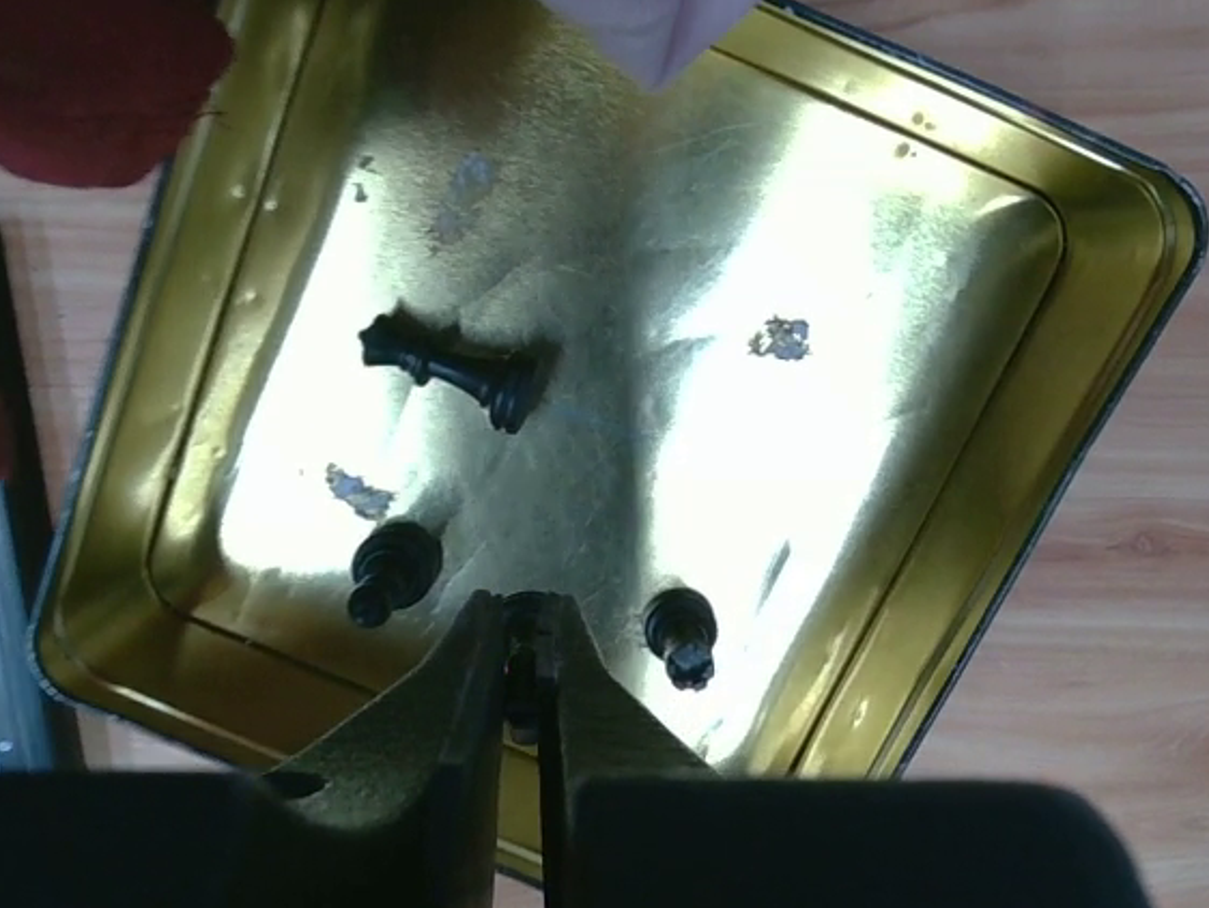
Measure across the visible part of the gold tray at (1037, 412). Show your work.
Real size ≈ 16.7 cm
Edges: (133, 273), (1038, 533)
Size in pixels = √((1038 − 133)² + (533 − 273)²) = 942 px
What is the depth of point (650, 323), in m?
0.210
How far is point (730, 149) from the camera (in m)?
0.200
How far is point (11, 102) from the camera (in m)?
0.127
